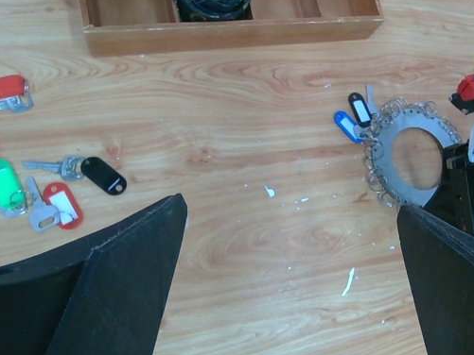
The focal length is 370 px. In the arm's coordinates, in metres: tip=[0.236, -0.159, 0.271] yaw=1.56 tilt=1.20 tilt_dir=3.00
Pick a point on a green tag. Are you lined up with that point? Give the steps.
Green tag: pixel (0, 179)
Where the gripper would land, going straight down: (212, 252)
Gap right in the picture: about -0.199 m
Gap up in the picture: about 0.055 m
Picture right, in the arm's axes = (cos(yaw), sin(yaw)) = (cos(1.56), sin(1.56)) = (0.011, 1.000)
Picture up, in the arm's axes = (-sin(yaw), cos(yaw)) = (-1.000, 0.011)
Move = gap right * picture right + gap up * picture up = -0.199 * (0.011, 1.000) + 0.055 * (-1.000, 0.011) = (-0.057, -0.198) m
Target = tip + move = (0.236, -0.159) + (-0.057, -0.198) = (0.179, -0.357) m
Length of the move = sqrt((-0.057)^2 + (-0.198)^2) = 0.206 m
Lined up (within 0.02 m)? 0.206 >= 0.02, so no
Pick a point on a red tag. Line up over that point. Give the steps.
Red tag: pixel (57, 194)
Where the gripper would land, going straight down: (212, 252)
Gap right in the picture: about -0.152 m
Gap up in the picture: about 0.046 m
Picture right, in the arm's axes = (cos(yaw), sin(yaw)) = (cos(1.56), sin(1.56)) = (0.011, 1.000)
Picture up, in the arm's axes = (-sin(yaw), cos(yaw)) = (-1.000, 0.011)
Move = gap right * picture right + gap up * picture up = -0.152 * (0.011, 1.000) + 0.046 * (-1.000, 0.011) = (-0.048, -0.151) m
Target = tip + move = (0.236, -0.159) + (-0.048, -0.151) = (0.188, -0.310) m
Length of the move = sqrt((-0.048)^2 + (-0.151)^2) = 0.158 m
Lined up to begin with (within 0.02 m)? 0.158 >= 0.02, so no
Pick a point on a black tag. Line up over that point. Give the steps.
Black tag: pixel (108, 179)
Where the gripper would land, going straight down: (212, 252)
Gap right in the picture: about -0.109 m
Gap up in the picture: about 0.065 m
Picture right, in the arm's axes = (cos(yaw), sin(yaw)) = (cos(1.56), sin(1.56)) = (0.011, 1.000)
Picture up, in the arm's axes = (-sin(yaw), cos(yaw)) = (-1.000, 0.011)
Move = gap right * picture right + gap up * picture up = -0.109 * (0.011, 1.000) + 0.065 * (-1.000, 0.011) = (-0.066, -0.108) m
Target = tip + move = (0.236, -0.159) + (-0.066, -0.108) = (0.170, -0.267) m
Length of the move = sqrt((-0.066)^2 + (-0.108)^2) = 0.127 m
Lined up to begin with (within 0.02 m)? 0.127 >= 0.02, so no
